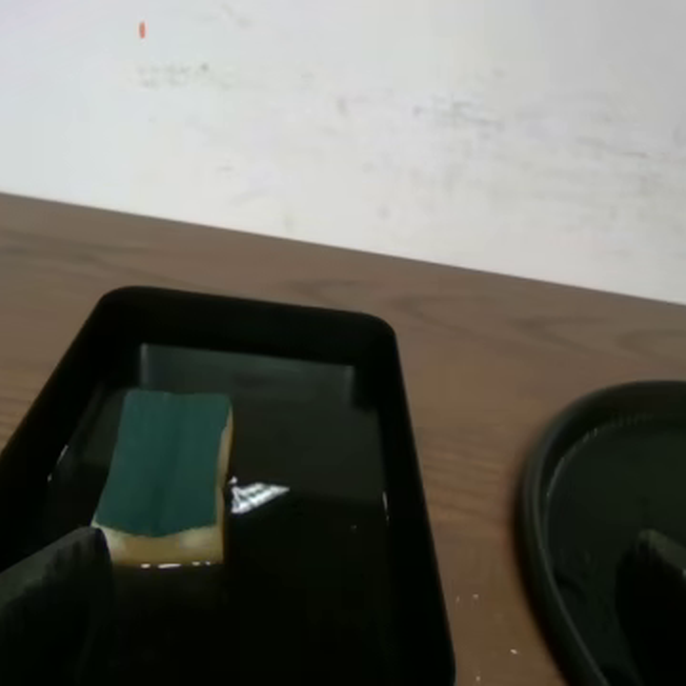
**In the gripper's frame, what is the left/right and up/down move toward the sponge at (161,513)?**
0.092 meters to the left and 0.118 meters down.

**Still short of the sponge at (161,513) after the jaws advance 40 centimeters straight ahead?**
no

